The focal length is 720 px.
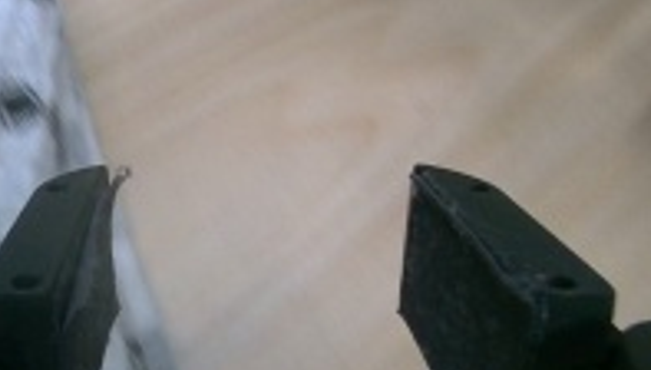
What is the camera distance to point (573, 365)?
0.247 ft

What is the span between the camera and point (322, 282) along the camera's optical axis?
157mm

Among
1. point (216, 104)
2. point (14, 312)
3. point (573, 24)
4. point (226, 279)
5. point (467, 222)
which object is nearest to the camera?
point (14, 312)

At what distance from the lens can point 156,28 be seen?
0.18 meters

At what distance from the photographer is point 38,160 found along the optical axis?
0.14 meters

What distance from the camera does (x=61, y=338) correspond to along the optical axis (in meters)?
0.07

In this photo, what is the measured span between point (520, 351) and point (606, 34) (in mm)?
163

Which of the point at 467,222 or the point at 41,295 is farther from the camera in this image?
the point at 467,222

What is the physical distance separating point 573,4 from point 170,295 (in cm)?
14.6

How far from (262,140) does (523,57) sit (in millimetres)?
79

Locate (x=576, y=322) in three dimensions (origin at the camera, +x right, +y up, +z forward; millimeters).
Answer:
(23, -13, 74)

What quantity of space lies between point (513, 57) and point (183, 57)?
89 mm

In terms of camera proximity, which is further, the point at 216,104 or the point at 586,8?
the point at 586,8

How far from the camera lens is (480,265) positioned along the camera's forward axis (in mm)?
84

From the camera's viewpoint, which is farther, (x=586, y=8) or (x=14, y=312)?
(x=586, y=8)

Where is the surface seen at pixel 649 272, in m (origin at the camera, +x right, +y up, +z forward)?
(0.071, -0.020, 0.178)

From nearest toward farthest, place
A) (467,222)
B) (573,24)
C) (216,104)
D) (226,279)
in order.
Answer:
(467,222) → (226,279) → (216,104) → (573,24)

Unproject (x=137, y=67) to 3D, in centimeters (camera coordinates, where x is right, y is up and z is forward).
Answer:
(-4.7, 2.9, 17.5)

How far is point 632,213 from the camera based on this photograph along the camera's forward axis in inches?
7.30

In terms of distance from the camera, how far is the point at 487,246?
0.276 ft

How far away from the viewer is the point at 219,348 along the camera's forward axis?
144mm

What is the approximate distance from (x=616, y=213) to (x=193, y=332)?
0.10m
